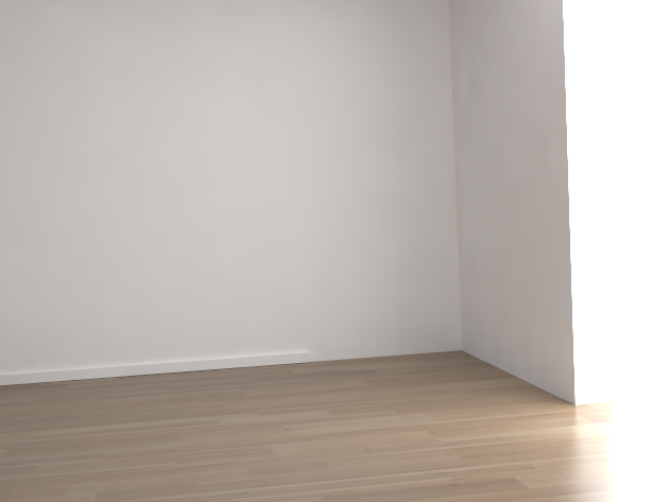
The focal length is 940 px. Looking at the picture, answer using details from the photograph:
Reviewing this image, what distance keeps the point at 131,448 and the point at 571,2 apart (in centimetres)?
282

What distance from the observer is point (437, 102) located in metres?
6.03

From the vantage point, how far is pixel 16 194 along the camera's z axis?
558cm

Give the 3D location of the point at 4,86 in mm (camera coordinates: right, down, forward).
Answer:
(-1948, -971, 5536)

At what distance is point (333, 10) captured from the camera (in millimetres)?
5873

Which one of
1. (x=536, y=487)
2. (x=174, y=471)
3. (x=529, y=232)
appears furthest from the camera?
(x=529, y=232)

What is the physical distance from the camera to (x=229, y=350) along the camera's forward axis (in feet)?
19.2

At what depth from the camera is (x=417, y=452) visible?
148 inches

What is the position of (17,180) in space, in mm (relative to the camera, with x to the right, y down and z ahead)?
(-1886, -417, 5577)

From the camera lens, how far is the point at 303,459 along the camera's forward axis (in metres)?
3.74

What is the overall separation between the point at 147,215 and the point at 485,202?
2040mm

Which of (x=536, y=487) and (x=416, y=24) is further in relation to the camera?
(x=416, y=24)

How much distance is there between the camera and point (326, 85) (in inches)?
232

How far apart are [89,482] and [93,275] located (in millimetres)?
2316

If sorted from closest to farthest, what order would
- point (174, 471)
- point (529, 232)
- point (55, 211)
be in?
point (174, 471) < point (529, 232) < point (55, 211)

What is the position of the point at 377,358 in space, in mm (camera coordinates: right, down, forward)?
(269, 680, 5978)

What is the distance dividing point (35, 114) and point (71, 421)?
199cm

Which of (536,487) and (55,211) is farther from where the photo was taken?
(55,211)

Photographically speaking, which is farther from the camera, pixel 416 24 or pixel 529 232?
pixel 416 24

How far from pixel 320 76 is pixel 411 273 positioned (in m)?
1.37

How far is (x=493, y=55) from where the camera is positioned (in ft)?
17.3

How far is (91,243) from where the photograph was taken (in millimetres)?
5672

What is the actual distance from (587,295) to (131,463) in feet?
7.27
